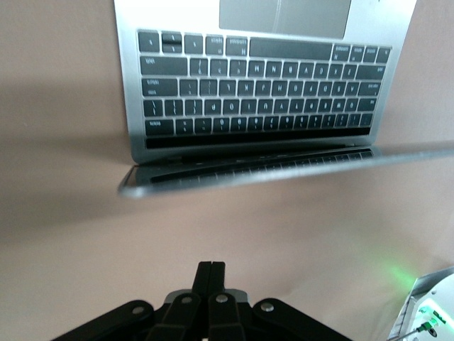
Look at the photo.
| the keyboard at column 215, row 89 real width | 10 cm. |
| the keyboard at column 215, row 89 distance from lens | 26 cm. |
